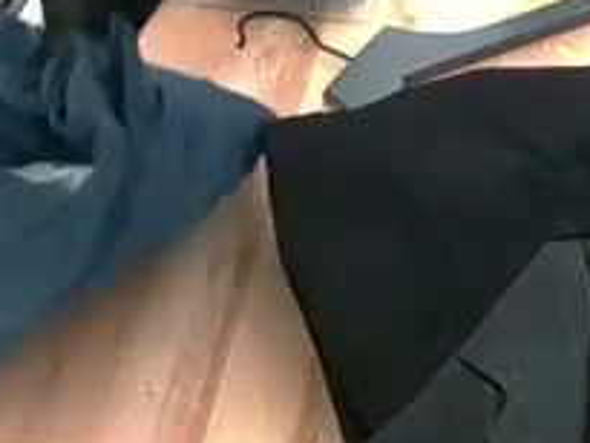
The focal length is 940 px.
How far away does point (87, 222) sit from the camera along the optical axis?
0.431m

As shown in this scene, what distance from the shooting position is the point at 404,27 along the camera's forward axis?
599 mm

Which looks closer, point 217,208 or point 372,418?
point 372,418

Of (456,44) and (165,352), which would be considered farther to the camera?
(456,44)

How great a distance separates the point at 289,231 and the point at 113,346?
0.340ft

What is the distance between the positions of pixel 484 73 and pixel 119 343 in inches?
8.75

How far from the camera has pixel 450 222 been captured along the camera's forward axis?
16.40 inches

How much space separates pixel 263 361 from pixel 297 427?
0.122 ft

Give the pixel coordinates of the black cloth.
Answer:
[554, 231]

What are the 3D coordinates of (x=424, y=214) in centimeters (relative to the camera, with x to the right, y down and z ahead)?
(5.9, -0.3, 41.8)

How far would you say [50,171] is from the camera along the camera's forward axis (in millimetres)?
432

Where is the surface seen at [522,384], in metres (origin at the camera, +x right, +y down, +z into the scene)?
(0.017, 0.012, 0.069)

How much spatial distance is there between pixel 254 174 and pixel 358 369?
0.161 metres

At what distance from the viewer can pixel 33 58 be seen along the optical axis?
1.333 feet

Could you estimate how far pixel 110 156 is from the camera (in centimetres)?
41.8

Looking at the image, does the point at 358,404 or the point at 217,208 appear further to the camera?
the point at 217,208

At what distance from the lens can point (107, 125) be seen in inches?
15.99

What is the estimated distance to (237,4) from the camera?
2.005 feet
